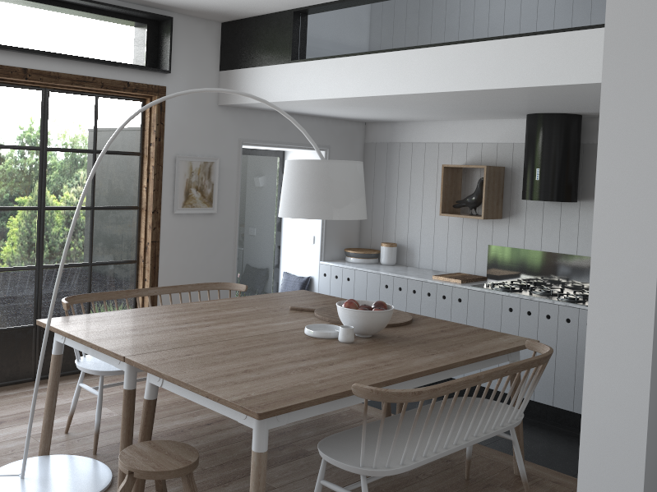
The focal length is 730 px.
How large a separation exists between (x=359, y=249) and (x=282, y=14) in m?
2.69

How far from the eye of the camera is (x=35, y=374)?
5.29m

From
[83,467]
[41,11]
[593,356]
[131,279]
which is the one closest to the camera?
[593,356]

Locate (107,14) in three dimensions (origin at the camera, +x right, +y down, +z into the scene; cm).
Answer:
(-168, -176, 533)

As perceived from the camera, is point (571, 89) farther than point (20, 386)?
No

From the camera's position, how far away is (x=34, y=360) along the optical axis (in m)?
5.27

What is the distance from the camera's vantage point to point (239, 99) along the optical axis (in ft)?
19.1

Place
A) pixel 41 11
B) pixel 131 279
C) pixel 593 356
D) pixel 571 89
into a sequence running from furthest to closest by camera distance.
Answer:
pixel 131 279 > pixel 41 11 > pixel 571 89 > pixel 593 356

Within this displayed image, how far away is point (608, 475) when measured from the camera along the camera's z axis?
6.78 feet

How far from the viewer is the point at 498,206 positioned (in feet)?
20.8

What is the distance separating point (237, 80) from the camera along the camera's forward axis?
5844 millimetres

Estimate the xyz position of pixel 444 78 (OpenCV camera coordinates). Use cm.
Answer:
(71, -103, 446)

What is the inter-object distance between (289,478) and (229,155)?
3.08 meters

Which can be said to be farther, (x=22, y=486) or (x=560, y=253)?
(x=560, y=253)

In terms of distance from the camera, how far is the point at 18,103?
495cm

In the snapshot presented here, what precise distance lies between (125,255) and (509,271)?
3229mm

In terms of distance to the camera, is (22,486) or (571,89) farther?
(571,89)

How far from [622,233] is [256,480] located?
5.18ft

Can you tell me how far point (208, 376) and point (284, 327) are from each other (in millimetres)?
1064

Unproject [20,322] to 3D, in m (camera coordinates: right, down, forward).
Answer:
(-2.21, 0.55, 5.16)

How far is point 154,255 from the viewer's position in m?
5.74

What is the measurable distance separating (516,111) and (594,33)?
68.9 inches

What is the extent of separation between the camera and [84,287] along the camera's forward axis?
5495mm
